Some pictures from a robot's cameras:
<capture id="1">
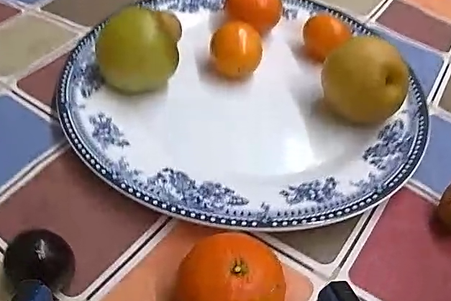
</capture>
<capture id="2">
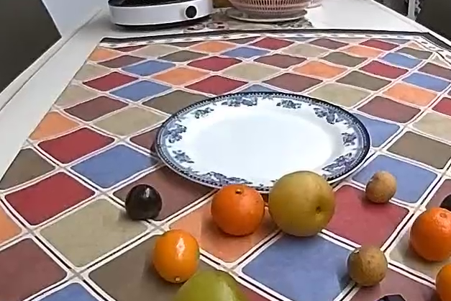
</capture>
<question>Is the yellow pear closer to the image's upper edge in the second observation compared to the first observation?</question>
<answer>No.</answer>
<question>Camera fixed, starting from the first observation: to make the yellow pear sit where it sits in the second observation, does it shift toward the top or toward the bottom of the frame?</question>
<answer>Toward the bottom.</answer>
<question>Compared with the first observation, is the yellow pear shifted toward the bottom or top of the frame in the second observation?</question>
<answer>Bottom.</answer>
